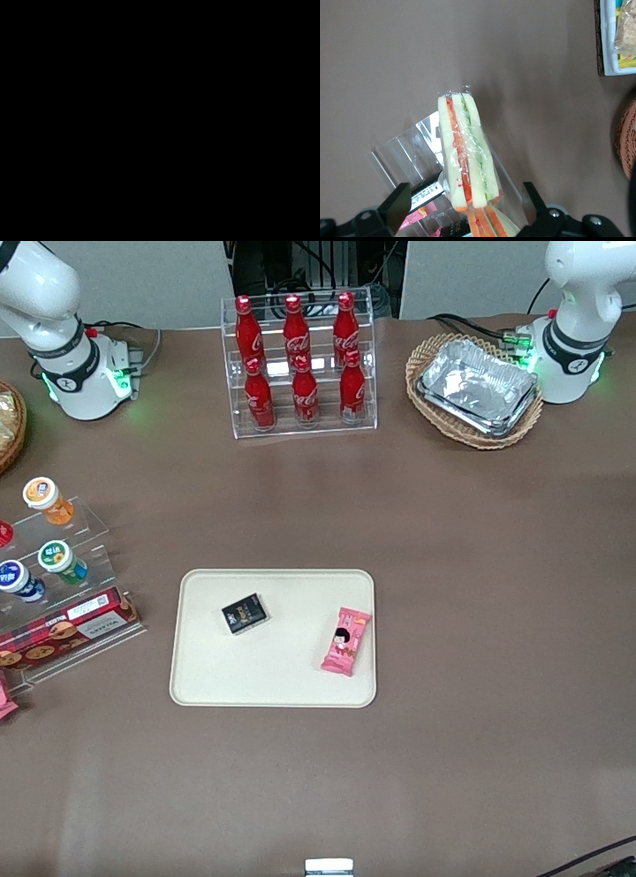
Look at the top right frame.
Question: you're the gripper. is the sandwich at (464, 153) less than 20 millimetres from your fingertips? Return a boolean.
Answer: False

